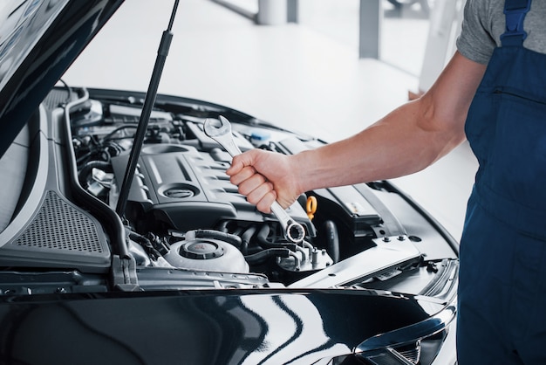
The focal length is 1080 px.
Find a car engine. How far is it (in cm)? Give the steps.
Position in the image: (206, 195)
Edges: (72, 137), (360, 250)
Size in the image = √((360 - 72)² + (250 - 137)²) = 309 px
True size ≈ 61.2 cm
Distance = focal length · true size / size in the image = 1080 · 61.2 / 309 = 213.9 cm
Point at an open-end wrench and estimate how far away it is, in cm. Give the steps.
Position in the image: (235, 150)
Edges: (209, 119), (301, 241)
Size in the image = √((301 - 209)² + (241 - 119)²) = 153 px
True size ≈ 27.0 cm
Distance = focal length · true size / size in the image = 1080 · 27.0 / 153 = 190.6 cm
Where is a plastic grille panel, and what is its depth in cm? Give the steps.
Position in the image: (61, 229)
Edges: (31, 223), (98, 236)
Size in the image = √((98 - 31)² + (236 - 223)²) = 68 px
True size ≈ 10.9 cm
Distance = focal length · true size / size in the image = 1080 · 10.9 / 68 = 173.1 cm
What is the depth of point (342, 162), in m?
1.85
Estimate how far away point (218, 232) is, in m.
2.00
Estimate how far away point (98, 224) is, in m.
1.79
